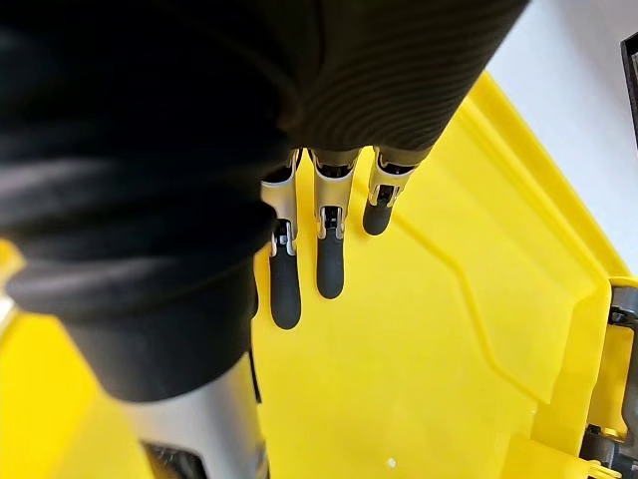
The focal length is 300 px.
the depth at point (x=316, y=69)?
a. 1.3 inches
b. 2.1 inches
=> b.
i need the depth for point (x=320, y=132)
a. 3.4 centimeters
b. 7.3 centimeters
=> b.
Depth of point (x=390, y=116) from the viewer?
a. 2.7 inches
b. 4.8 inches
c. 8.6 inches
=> a.
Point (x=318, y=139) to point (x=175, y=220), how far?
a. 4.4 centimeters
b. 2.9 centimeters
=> a.
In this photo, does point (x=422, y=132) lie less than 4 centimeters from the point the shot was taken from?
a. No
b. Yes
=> a.
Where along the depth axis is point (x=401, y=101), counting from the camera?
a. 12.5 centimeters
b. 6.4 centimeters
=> b.
